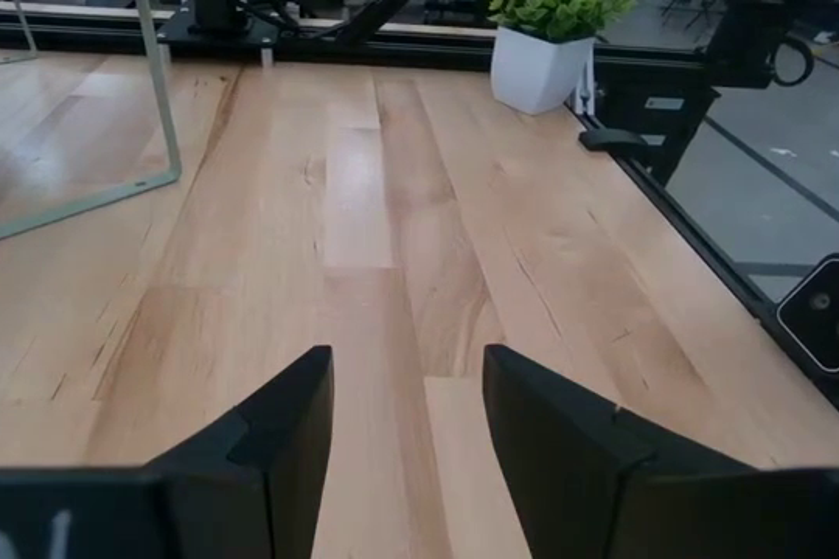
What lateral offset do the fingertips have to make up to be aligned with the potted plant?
Right: 144 millimetres

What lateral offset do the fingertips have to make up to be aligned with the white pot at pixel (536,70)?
Right: 142 millimetres

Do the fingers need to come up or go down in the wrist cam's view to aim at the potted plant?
Up

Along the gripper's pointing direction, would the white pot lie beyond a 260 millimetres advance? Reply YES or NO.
YES

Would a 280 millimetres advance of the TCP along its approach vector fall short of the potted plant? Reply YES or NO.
YES

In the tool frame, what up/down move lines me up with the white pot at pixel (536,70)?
Up: 82 millimetres

